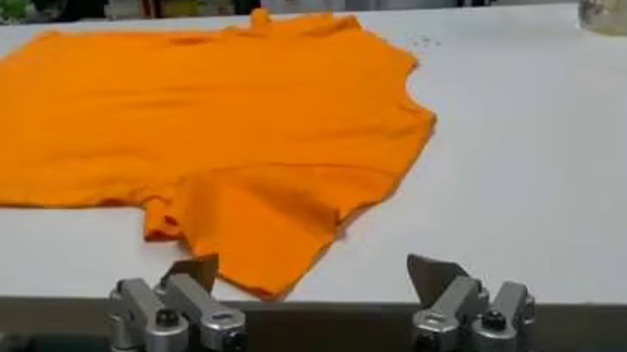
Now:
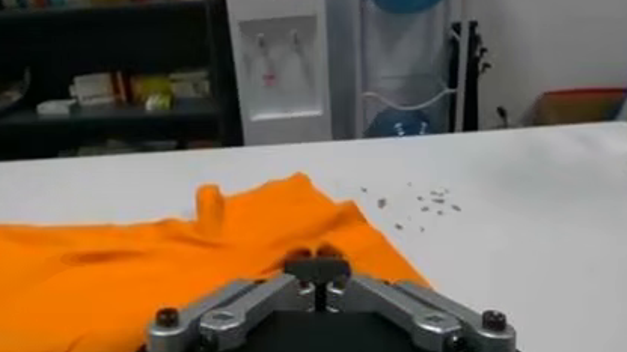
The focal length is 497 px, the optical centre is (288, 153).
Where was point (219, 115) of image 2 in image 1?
hidden
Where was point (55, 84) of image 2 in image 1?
[88, 9]
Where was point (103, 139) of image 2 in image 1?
hidden
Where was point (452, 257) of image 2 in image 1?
[432, 66]
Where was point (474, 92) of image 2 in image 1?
hidden
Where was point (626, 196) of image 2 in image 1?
[566, 40]
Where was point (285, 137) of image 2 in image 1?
hidden
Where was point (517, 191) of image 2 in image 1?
[487, 38]
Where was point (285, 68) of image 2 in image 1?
out of view
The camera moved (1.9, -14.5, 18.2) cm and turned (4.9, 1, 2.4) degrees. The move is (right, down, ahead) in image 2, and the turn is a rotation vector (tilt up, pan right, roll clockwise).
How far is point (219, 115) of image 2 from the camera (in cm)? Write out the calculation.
In image 1: hidden, so can't triangulate
Estimated depth ≈ 172.3 cm
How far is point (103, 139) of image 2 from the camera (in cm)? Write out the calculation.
In image 1: hidden, so can't triangulate
Estimated depth ≈ 201.8 cm
